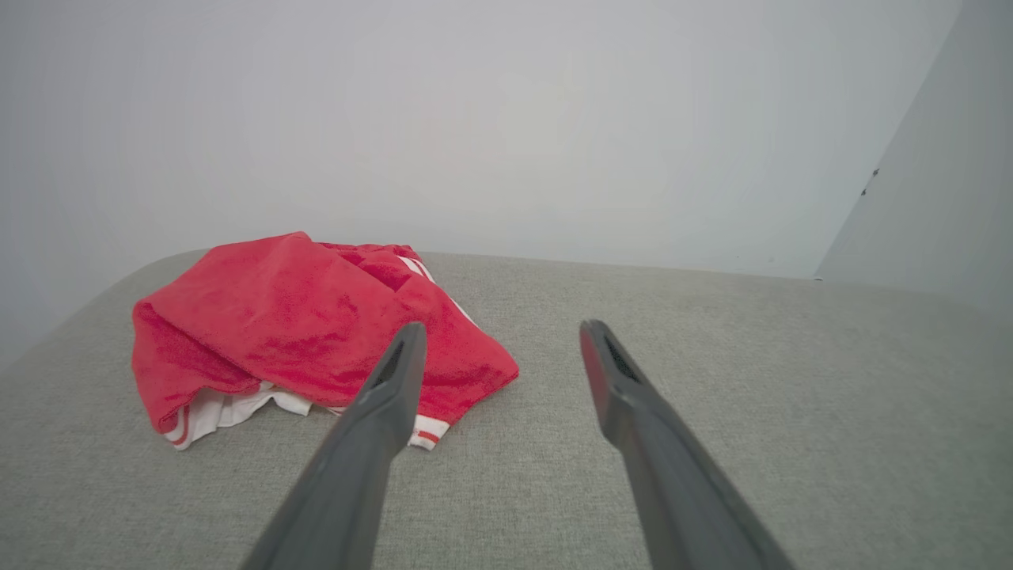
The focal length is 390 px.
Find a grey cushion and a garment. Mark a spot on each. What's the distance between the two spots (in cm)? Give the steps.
Grey cushion: at (835, 382), depth ≈ 30.4 cm
Garment: at (272, 325), depth ≈ 23.0 cm
Difference across the image ≈ 41.0 cm
Depth difference = 30.4 − 23.0 = 7.4 cm
Straight-line distance = √(difference across the image² + depth difference²) = √(41.0² + 7.4²) = 41.7 cm
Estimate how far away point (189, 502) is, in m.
0.194
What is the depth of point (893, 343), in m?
0.365
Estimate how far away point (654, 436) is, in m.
0.070
